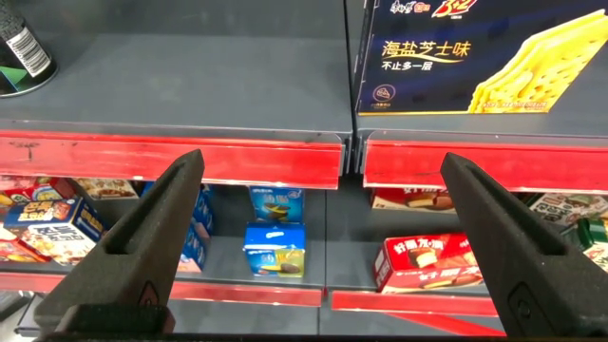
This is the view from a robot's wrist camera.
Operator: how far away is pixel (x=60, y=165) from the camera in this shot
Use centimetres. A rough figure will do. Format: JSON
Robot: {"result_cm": 27}
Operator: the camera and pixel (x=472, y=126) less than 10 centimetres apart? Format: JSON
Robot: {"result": false}
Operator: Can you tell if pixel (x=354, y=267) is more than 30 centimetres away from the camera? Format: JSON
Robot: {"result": true}
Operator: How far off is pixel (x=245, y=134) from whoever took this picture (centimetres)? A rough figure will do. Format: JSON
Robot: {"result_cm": 27}
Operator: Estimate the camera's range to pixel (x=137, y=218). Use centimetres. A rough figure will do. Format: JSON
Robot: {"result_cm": 8}
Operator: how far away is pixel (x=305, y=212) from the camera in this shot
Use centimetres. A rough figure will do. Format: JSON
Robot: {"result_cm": 68}
